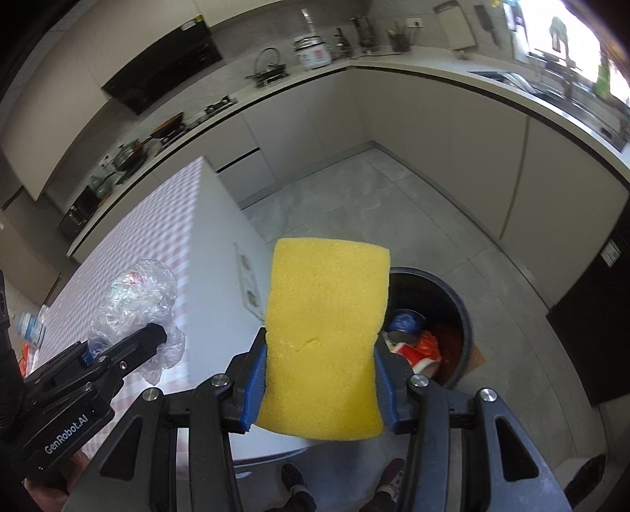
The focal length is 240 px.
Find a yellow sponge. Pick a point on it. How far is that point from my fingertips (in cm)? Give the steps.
Where the fingertips would meet: at (319, 338), depth ≈ 12.9 cm
Yellow sponge: at (324, 334), depth ≈ 10.4 cm
Forward = object depth − fingertip depth = 10.4 − 12.9 = -2.5 cm
Right of the fingertips ≈ 0.2 cm
Down from the fingertips ≈ -0.9 cm
Distance = √(forward² + right² + down²) = √((-2.5)² + 0.2² + (-0.9)²) = 2.7 cm
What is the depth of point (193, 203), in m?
0.39
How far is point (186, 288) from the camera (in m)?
0.26
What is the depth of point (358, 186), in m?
1.62
